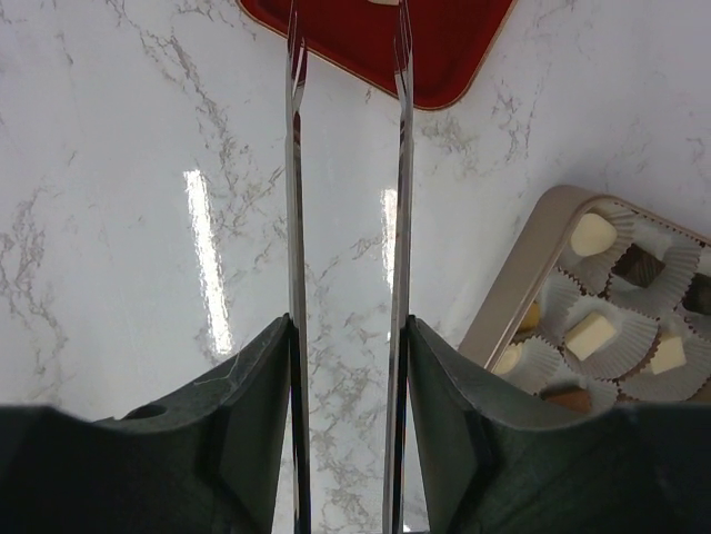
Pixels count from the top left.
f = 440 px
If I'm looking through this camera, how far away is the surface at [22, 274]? Estimated at 33.8 centimeters.
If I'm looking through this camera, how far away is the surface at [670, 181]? Estimated at 32.4 centimeters.
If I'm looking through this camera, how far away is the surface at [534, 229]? Estimated at 31.5 centimeters.
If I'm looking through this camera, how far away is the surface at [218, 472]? Estimated at 6.7 centimeters.
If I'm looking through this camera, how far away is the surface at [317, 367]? Estimated at 36.8 centimeters.
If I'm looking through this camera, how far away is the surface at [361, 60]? Estimated at 29.5 centimeters.
